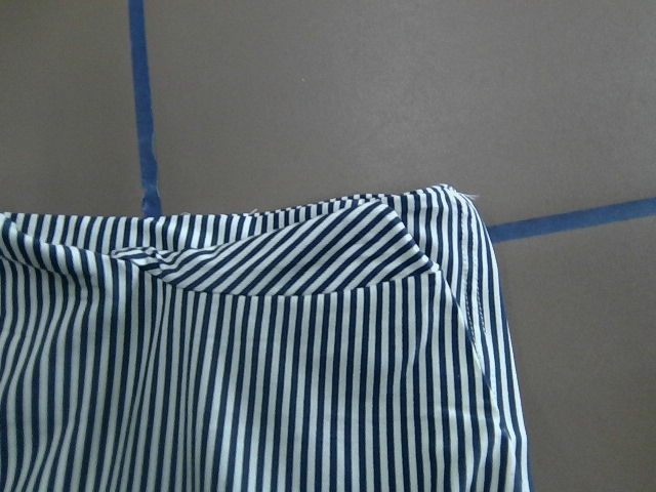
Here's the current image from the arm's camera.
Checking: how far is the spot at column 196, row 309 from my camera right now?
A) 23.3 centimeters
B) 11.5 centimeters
A

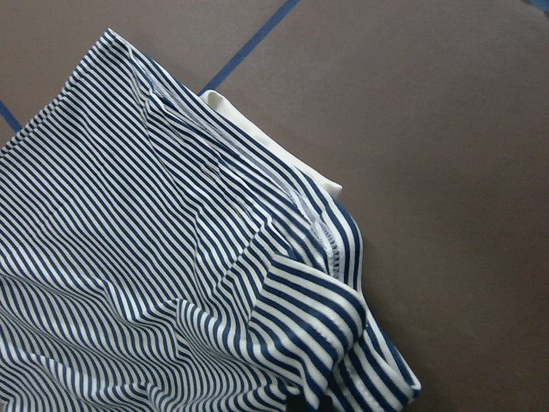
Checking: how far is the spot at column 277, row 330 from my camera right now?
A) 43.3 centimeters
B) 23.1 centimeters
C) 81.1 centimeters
B

